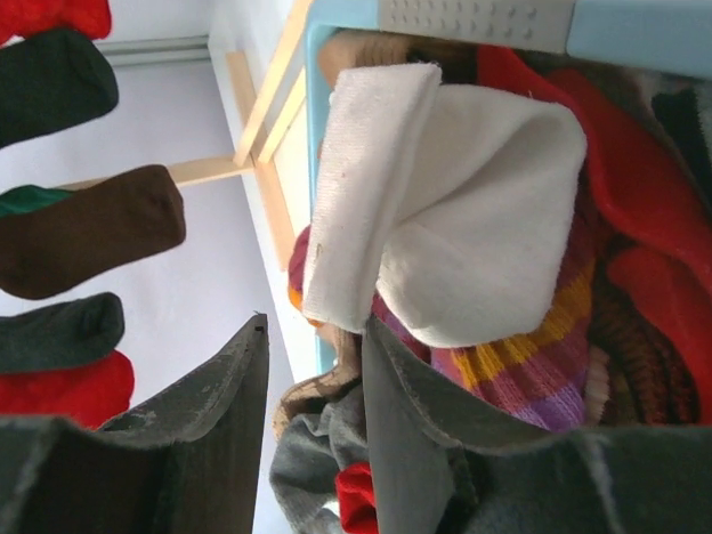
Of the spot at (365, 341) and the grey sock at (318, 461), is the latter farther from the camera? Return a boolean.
True
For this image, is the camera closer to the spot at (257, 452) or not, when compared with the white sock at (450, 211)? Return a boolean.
True
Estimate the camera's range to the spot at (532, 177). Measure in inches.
Roughly 5.1 inches.
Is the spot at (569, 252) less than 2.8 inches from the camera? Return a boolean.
False
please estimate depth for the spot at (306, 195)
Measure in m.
Roughly 0.499 meters.
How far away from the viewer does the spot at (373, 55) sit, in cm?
Roughly 17.0 centimeters.
